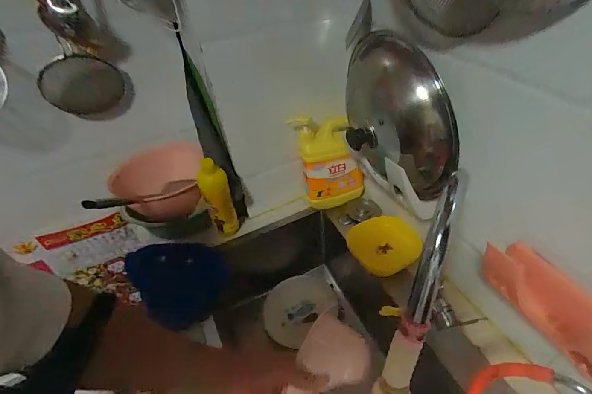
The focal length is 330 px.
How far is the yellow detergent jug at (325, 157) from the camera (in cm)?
80.1
